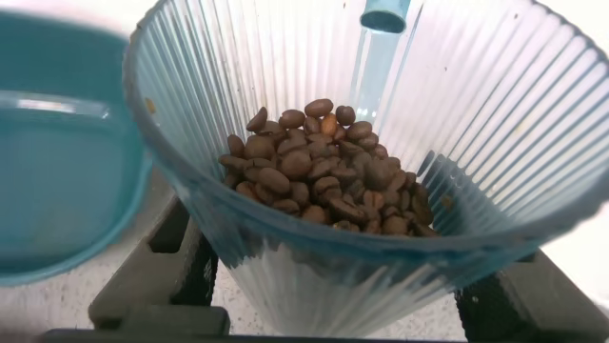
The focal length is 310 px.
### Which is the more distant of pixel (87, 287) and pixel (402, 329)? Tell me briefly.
Pixel (402, 329) sits farther back.

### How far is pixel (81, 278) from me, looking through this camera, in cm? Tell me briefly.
Roughly 24.4 centimeters.

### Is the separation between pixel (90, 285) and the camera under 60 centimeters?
Yes

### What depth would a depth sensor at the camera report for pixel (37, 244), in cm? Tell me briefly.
Around 24.1 centimeters.

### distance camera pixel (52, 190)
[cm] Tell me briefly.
About 26.5 centimeters from the camera.

